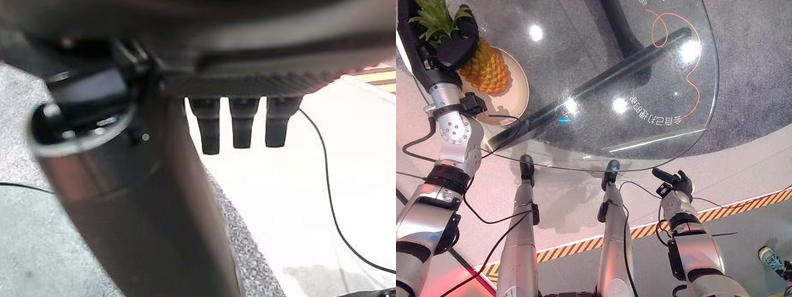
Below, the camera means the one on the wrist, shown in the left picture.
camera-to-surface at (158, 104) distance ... 0.067m
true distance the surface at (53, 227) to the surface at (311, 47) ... 0.643m
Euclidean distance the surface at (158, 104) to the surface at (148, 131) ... 0.008m
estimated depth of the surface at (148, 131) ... 0.069m
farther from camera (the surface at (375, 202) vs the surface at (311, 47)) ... the surface at (375, 202)
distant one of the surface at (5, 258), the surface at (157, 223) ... the surface at (5, 258)
